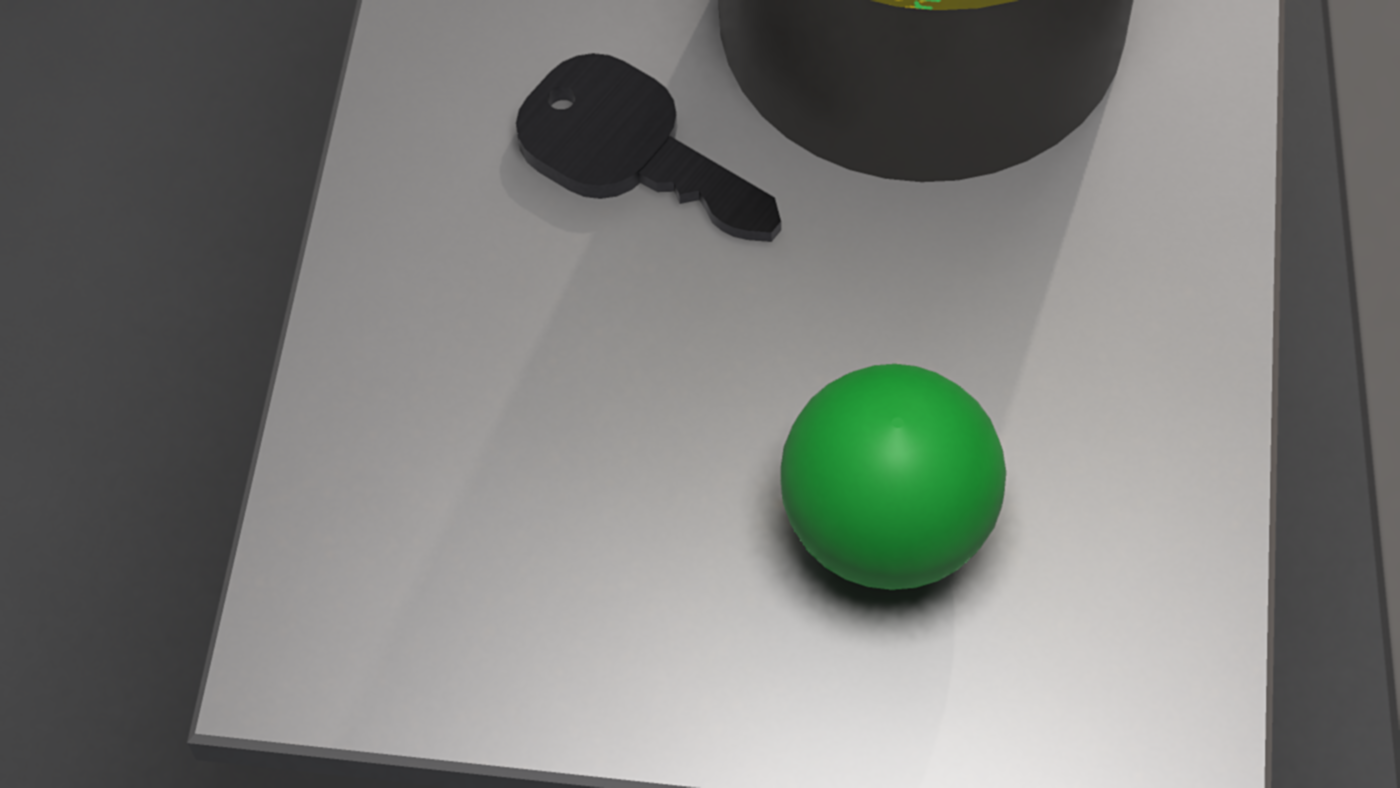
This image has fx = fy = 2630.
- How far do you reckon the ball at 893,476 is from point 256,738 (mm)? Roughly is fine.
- About 88 millimeters
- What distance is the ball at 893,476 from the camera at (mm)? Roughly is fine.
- About 320 millimeters
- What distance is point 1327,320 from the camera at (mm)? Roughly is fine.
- About 522 millimeters
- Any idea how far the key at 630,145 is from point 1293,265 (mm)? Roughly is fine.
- About 202 millimeters
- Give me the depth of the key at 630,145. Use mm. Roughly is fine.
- About 373 millimeters
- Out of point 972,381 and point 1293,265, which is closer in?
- Point 972,381
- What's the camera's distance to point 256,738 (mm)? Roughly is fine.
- About 334 millimeters
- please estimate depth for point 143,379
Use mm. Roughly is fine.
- About 521 millimeters
